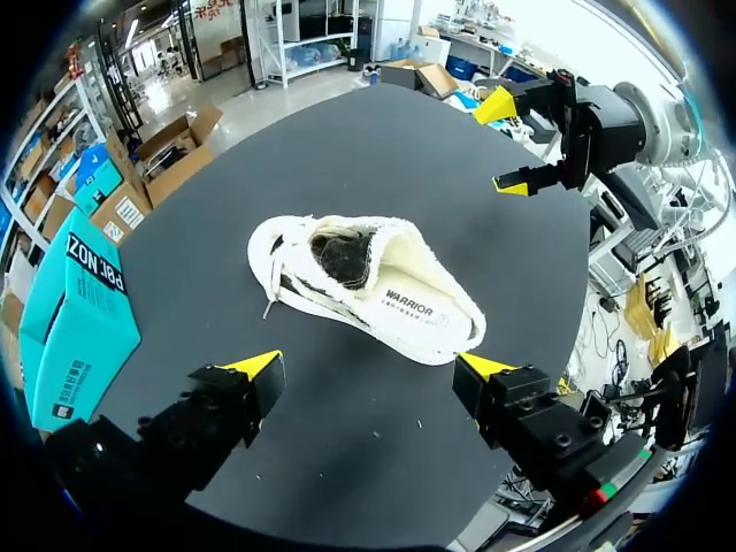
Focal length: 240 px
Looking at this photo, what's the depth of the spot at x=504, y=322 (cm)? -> 26.2 centimetres
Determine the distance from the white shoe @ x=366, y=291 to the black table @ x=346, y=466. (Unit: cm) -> 18.3 centimetres
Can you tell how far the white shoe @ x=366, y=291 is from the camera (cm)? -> 16.3 centimetres
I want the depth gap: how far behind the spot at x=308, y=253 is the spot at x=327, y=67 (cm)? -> 232.2 centimetres
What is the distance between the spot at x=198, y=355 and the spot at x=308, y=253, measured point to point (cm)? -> 18.9 centimetres
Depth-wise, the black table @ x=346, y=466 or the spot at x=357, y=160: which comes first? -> the black table @ x=346, y=466
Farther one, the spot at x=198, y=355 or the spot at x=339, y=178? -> the spot at x=339, y=178
